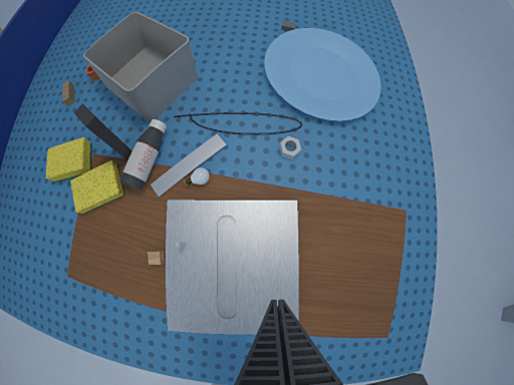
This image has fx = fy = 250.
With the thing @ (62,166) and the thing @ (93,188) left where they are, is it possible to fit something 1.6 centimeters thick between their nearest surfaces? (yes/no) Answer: no
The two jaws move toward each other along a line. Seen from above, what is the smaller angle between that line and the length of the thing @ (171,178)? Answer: 39 deg
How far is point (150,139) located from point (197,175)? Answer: 10.1 centimeters
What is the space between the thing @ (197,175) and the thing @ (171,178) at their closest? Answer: 0.7 centimeters
